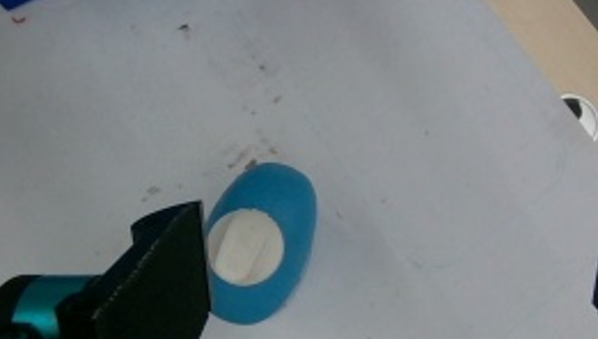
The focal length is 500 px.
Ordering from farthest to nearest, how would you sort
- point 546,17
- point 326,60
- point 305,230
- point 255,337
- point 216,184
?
point 546,17 → point 326,60 → point 216,184 → point 255,337 → point 305,230

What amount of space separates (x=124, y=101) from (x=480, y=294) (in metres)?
0.34

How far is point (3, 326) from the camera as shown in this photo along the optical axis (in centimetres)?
7.3

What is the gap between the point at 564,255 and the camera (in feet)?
1.32

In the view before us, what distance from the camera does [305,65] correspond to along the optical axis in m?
0.44

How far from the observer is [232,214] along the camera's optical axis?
8.58 inches

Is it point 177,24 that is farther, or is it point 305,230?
point 177,24

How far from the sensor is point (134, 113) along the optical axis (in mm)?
431

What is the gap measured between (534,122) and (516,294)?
0.505 ft

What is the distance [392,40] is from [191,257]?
15.43 inches

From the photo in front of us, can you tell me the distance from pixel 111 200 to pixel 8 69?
14.1 cm

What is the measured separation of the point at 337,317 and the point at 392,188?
115 mm

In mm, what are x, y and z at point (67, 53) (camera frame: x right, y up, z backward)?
(-192, 96, -443)

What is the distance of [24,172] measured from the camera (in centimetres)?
41.9

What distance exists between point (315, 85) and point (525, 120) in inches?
7.51

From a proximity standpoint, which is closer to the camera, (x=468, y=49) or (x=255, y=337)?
(x=255, y=337)

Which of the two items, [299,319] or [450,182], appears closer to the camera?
[299,319]

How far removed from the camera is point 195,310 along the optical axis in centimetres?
9.7

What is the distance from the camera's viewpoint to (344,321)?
1.280 ft

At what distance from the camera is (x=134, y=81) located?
0.44 meters

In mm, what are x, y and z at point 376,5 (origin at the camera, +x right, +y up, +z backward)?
(72, 149, -457)

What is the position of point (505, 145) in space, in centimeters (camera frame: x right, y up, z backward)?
(18.2, 2.1, -42.6)

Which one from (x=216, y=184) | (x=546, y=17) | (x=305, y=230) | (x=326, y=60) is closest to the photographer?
(x=305, y=230)
